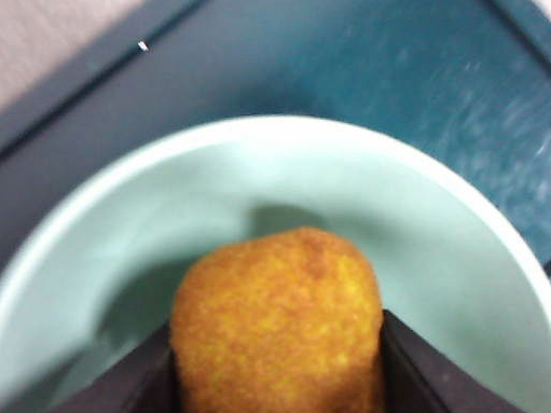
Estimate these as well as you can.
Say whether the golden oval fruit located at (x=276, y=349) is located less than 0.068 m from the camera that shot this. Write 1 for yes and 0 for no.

0

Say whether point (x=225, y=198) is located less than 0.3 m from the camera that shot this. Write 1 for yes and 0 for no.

1

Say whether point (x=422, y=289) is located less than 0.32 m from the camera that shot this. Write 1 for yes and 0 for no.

1

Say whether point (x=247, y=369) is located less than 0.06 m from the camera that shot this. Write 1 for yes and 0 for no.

0

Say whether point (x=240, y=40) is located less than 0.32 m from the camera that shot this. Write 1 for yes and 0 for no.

1

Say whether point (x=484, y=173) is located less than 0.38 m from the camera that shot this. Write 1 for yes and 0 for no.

1

